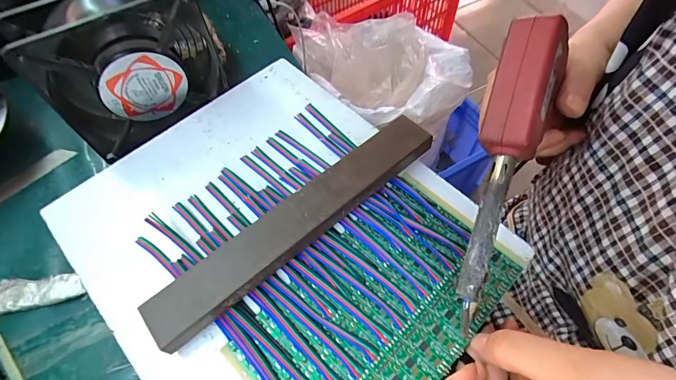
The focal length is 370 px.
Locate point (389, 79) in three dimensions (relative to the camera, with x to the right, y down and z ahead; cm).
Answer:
(9.9, -21.3, 72.0)

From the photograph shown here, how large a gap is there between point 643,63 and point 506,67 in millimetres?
80

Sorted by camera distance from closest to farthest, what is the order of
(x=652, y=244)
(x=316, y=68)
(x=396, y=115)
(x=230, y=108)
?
(x=652, y=244) → (x=230, y=108) → (x=396, y=115) → (x=316, y=68)

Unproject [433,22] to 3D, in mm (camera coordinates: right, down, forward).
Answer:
(312, -548, 1226)

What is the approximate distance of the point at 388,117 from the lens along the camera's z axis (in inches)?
27.60

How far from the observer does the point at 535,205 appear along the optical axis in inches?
11.40

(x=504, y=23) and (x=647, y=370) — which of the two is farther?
(x=504, y=23)

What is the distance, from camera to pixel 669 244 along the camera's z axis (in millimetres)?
185

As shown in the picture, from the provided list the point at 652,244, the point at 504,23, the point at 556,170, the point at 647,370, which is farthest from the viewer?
the point at 504,23

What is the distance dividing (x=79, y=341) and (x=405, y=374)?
0.706 feet

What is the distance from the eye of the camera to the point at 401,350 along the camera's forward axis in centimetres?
21.0

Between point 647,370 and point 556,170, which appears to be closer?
point 647,370

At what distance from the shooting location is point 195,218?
0.251 m

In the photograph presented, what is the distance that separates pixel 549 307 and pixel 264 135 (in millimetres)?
272

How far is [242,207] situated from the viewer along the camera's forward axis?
0.257m

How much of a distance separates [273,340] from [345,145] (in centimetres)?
14.3

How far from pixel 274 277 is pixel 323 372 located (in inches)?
2.37

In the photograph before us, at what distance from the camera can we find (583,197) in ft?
0.781

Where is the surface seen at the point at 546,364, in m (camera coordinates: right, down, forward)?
(0.096, 0.080, 0.172)

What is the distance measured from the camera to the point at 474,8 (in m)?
1.675

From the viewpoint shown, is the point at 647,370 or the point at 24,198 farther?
the point at 24,198

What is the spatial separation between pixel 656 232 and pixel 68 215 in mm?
351

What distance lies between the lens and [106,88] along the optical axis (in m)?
0.264
